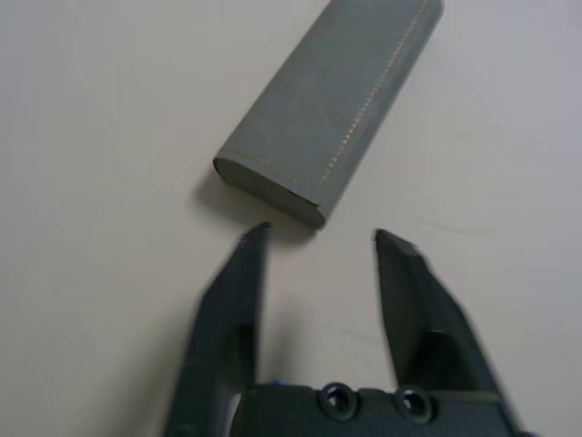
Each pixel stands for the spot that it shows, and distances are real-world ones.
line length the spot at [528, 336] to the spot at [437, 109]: 12.6 cm
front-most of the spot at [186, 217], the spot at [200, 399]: The spot at [200, 399]
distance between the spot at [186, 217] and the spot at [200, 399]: 12.4 cm
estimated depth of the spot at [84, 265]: 17.0 cm
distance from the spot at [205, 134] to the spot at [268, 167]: 5.8 cm
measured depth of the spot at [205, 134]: 19.6 cm
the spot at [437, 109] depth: 20.6 cm
